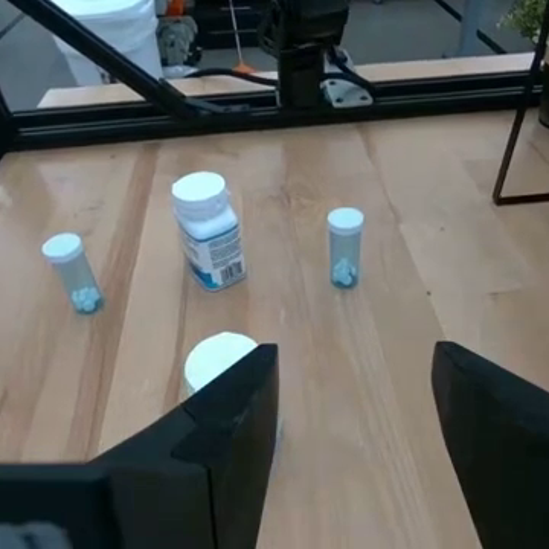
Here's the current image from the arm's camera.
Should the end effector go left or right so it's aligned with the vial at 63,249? left
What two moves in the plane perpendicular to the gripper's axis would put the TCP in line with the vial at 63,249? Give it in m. left: 0.18 m / down: 0.05 m
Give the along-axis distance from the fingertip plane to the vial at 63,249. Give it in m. about 0.24 m
